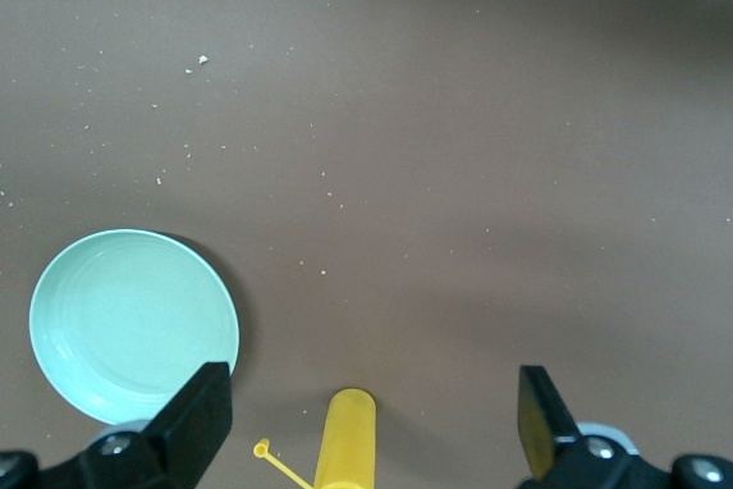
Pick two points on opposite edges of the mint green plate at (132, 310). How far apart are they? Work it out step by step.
Actual size ~ 18.9 cm
Edges: (44, 371), (212, 271)
Size in the image = sqrt((212 - 44)**2 + (371 - 271)**2) = 196 px
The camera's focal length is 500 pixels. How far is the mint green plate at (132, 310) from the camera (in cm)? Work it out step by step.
Distance from the camera = focal length * actual size / size in the image = 500 * 18.9 / 196 = 48.2 cm
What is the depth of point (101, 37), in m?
0.455
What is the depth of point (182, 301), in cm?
48.3
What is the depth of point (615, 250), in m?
0.481
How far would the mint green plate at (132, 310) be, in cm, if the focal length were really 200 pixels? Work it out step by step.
Distance from the camera = focal length * actual size / size in the image = 200 * 18.9 / 196 = 19.3 cm
